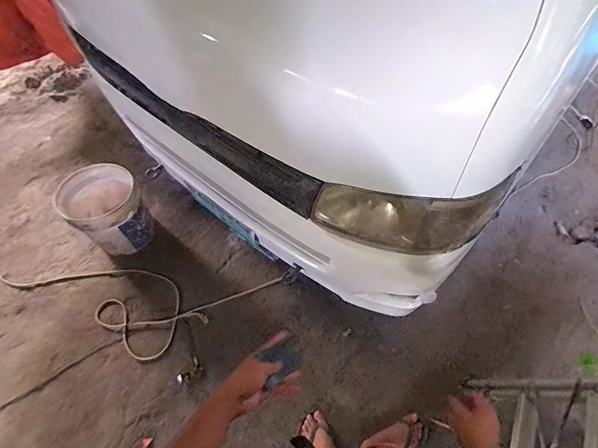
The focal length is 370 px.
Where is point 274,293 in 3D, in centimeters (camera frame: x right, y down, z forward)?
(-9.7, 29.8, 159.5)

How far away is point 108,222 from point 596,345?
198.8 cm

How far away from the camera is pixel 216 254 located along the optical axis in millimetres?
1750

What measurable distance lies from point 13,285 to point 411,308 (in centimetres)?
173.8

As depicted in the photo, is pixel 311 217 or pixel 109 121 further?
pixel 109 121

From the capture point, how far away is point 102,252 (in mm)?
1814

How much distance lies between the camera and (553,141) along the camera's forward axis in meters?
1.962

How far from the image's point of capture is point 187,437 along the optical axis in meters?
0.539

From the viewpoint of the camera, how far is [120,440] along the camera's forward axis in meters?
1.377

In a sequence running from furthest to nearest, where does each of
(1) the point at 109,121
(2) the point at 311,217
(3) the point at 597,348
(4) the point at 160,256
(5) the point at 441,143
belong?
(1) the point at 109,121 > (4) the point at 160,256 > (3) the point at 597,348 > (2) the point at 311,217 > (5) the point at 441,143

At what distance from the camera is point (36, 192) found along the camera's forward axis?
2.195 meters

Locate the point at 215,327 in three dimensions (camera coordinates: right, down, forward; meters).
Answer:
(-0.333, 0.425, 1.558)

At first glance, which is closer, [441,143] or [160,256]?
[441,143]

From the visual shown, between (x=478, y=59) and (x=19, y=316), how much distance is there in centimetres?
194.8

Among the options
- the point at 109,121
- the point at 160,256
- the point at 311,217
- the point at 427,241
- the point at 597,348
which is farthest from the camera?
the point at 109,121

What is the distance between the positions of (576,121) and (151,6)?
2.283 meters

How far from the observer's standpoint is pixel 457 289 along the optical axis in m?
1.589

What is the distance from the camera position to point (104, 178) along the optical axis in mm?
1737

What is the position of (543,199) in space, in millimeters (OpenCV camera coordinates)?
(1234, -125, 1746)

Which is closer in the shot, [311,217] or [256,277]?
[311,217]

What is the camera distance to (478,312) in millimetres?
1509

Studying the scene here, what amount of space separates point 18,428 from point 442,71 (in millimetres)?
1811

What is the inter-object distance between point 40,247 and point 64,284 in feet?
0.862
